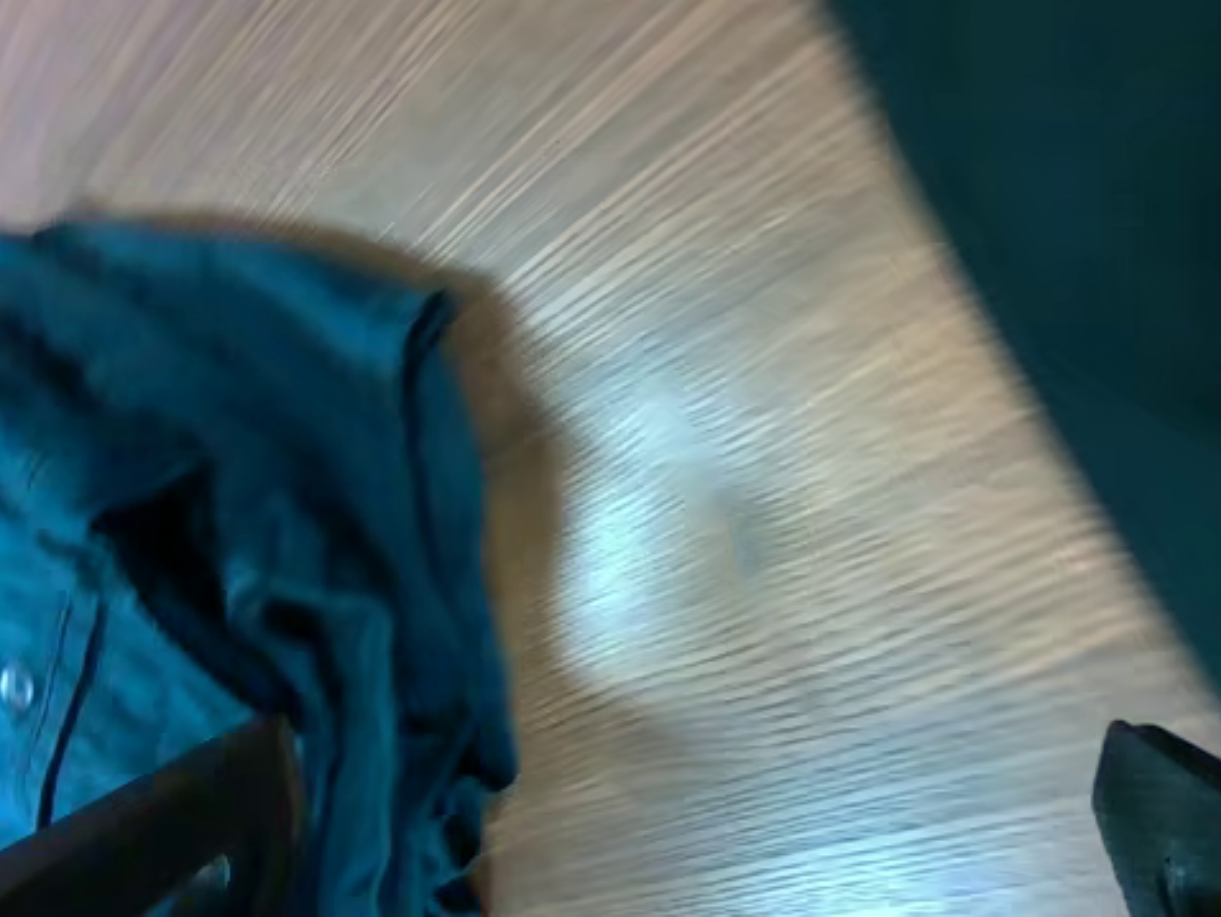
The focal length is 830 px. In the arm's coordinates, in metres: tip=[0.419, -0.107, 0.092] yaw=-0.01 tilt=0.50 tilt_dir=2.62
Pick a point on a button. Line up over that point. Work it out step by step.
Button: at (14, 678)
Where the gripper would land: (916, 531)
Gap right in the image ≈ -0.259 m
Gap up in the image ≈ -0.064 m
Image right, in the arm's axes = (cos(yaw), sin(yaw)) = (cos(-0.01), sin(-0.01)) = (1.000, -0.010)
Image up, in the arm's axes = (-sin(yaw), cos(yaw)) = (0.010, 1.000)
Move = gap right × image right + gap up × image up = -0.259 × (1.000, -0.010) + (-0.064) × (0.010, 1.000) = (-0.260, -0.061) m
New position = tip + move = (0.419, -0.107) + (-0.260, -0.061) = (0.159, -0.168) m
Distance to move = √((-0.260)² + (-0.061)²) = 0.267 m
Lined up to begin with (within 0.02 m)? 0.267 ≥ 0.02, so no
